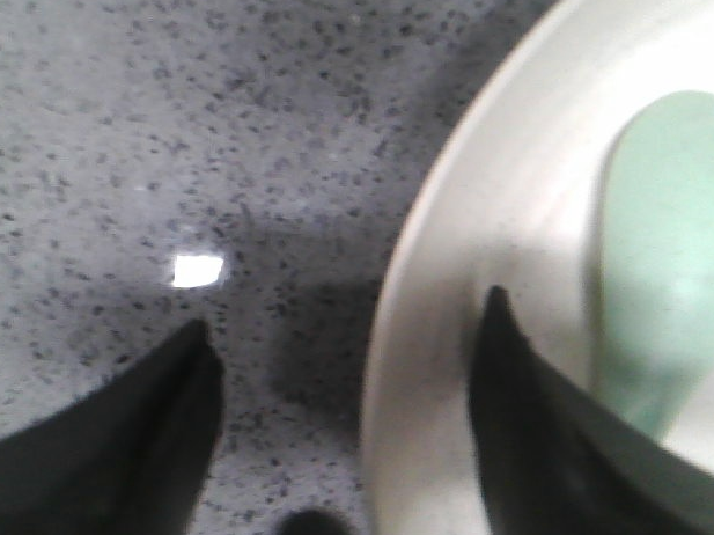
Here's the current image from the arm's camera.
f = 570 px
Query: Estimate the camera's range to point x=59, y=268. In cm, please. Digits only.
Result: 13.6
Query: Is point x=34, y=486 at a shallower depth than point x=446, y=27? Reply YES or NO.
Result: YES
Query: Estimate depth: point x=53, y=337. In cm, please. Digits only.
Result: 13.9
Query: Could you estimate how far point x=461, y=429 is from the camera in cm? Digits only.
Result: 13.0
Query: Tell me how far into the scene point x=285, y=166 sits, measured from the camera. In cm, please. Digits only.
Result: 13.2
Query: I'd like the distance from the camera to point x=440, y=6. In cm, please. Digits only.
Result: 12.7
